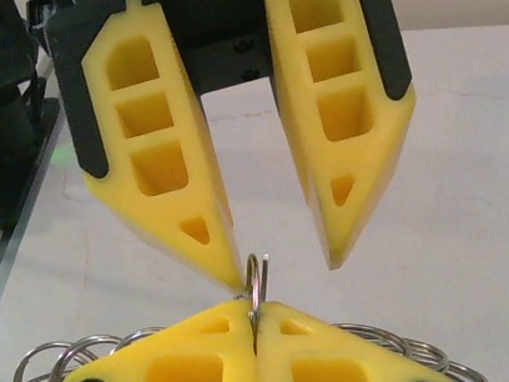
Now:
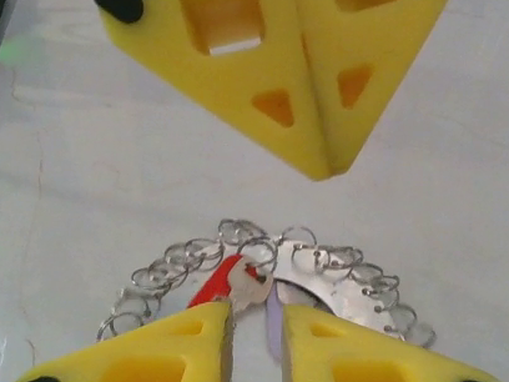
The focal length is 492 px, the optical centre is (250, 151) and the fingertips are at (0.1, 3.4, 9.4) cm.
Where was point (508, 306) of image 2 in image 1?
out of view
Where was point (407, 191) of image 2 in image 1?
[434, 272]
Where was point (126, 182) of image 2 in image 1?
[163, 272]
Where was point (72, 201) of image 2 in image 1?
[114, 291]
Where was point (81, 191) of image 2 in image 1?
[122, 281]
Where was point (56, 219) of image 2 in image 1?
[99, 308]
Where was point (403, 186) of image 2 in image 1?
[430, 268]
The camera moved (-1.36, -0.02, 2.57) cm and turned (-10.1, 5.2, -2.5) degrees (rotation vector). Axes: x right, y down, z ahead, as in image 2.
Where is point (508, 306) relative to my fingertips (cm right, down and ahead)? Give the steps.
Match in image 1: out of view, so can't triangulate
Depth by eye ≈ 28.0 cm
Right of the camera = (x − centre x) × depth ÷ focal length = (508 − 250) × 28.0 ÷ 492 = 14.7 cm
Down from the camera = (y − centre y) × depth ÷ focal length = (306 − 151) × 28.0 ÷ 492 = 8.8 cm
From the fingertips = (right, down, depth) − fingertips = (14.7, 8.8, 28.0) − (0.1, 3.4, 9.4) = (14.6, 5.4, 18.6) cm
Between the fingers? no
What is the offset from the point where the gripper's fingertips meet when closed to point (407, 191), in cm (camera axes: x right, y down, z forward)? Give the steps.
Match in image 1: (434, 272)
Lens distortion: small
Without the rotation = (434, 272) rotated by (10.1, -5.2, 2.5) degrees = (377, 187)
Parallax in x = 377 − 407 = -30 px
Pixels from centre = 377 − 250 = 127 px
Depth = (focal length × move right − pixels from centre × move ahead) ÷ parallax = (492 × (-1.36) − 127 × 2.57) ÷ (-30) = (-669.12 − 326.39) ÷ (-30) = -995.51 ÷ (-30) = 33.2 cm
Right of the camera = (x − centre x) × depth ÷ focal length = (407 − 250) × 33.2 ÷ 492 = 10.6 cm
Down from the camera = (y − centre y) × depth ÷ focal length = (191 − 151) × 33.2 ÷ 492 = 2.7 cm
From the fingertips = (right, down, depth) − fingertips = (10.6, 2.7, 33.2) − (0.1, 3.4, 9.4) = (10.5, -0.7, 23.8) cm
Between the fingers? no
